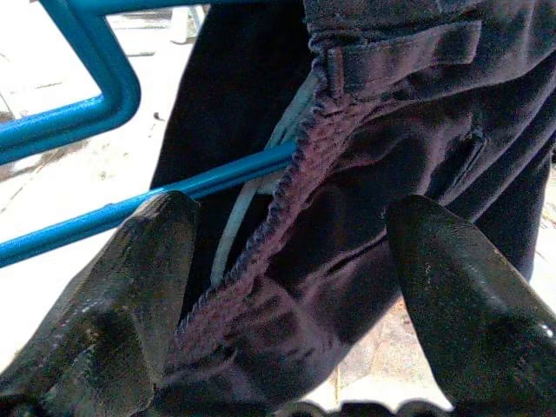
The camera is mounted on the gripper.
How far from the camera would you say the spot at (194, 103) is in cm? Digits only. 11.3
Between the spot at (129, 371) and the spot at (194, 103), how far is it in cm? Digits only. 8.0
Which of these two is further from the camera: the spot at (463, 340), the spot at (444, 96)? spot at (444, 96)
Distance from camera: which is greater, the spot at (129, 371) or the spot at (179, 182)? spot at (179, 182)
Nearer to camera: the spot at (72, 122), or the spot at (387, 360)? spot at (72, 122)
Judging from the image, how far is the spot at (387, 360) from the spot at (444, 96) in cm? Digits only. 89.8
